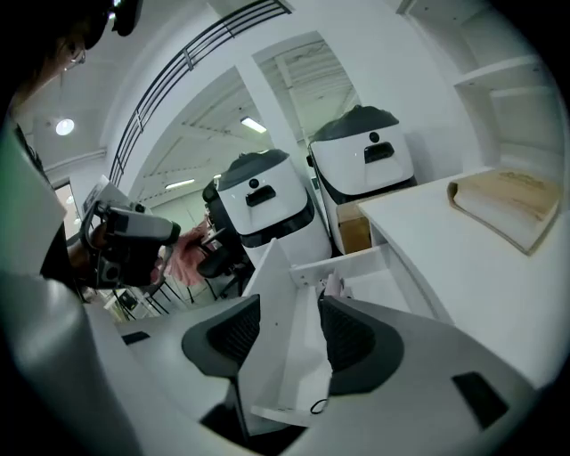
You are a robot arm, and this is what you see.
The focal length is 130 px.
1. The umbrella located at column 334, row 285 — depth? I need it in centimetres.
Approximately 29.6 centimetres.
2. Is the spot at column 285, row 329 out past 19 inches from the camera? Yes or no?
No.
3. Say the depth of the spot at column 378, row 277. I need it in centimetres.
It's about 33.0 centimetres away.
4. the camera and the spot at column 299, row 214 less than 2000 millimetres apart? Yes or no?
Yes.
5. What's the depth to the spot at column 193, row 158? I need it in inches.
Its depth is about 119.2 inches.
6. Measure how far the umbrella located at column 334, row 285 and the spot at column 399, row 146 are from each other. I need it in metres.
roughly 0.765 metres
